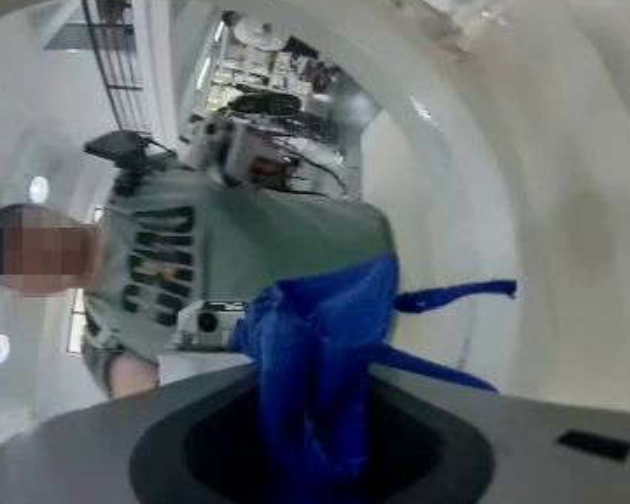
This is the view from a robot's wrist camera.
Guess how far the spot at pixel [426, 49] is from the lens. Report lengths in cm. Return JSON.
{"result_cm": 19.1}
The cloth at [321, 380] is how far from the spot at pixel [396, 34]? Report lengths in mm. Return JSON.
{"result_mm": 267}
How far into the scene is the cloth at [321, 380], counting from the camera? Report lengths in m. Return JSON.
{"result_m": 0.083}
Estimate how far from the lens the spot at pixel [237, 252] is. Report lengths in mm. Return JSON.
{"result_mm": 459}
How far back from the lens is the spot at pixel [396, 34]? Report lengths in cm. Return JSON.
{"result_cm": 18.7}
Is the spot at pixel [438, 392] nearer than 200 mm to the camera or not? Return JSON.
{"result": true}
